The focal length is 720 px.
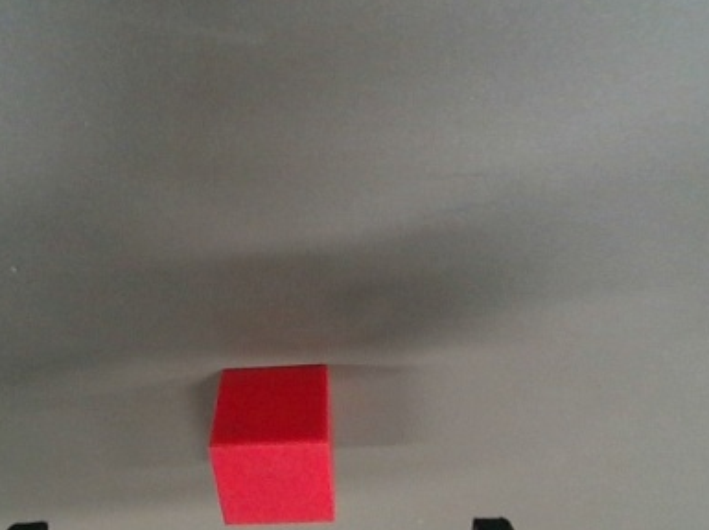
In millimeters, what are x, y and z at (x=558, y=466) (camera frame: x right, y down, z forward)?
(74, 73, 261)

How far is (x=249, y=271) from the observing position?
21.1cm

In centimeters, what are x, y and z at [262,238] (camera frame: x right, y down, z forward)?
(-2.7, -0.8, 20.5)

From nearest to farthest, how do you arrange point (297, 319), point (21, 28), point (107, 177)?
1. point (21, 28)
2. point (107, 177)
3. point (297, 319)

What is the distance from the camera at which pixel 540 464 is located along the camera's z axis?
26.0cm

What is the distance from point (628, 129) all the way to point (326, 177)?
81 millimetres

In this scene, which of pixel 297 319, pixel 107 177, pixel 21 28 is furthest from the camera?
pixel 297 319

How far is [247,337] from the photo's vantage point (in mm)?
224

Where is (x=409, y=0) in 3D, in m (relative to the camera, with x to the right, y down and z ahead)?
(0.013, -0.064, 0.173)

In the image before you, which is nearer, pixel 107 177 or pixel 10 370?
pixel 107 177

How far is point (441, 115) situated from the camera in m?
0.189

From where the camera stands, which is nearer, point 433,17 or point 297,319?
point 433,17

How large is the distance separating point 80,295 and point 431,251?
4.22 inches

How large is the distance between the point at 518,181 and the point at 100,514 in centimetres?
19.7

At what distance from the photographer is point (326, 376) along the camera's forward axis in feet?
0.757

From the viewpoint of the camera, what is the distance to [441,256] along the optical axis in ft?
0.695

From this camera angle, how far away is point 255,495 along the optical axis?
21.4 centimetres

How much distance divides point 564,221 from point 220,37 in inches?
4.25

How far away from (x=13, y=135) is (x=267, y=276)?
0.080 m

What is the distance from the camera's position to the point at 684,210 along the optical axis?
0.681 feet

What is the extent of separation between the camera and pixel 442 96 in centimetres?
18.6

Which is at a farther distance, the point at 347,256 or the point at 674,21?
the point at 347,256

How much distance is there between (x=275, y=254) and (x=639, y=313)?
11.4 centimetres
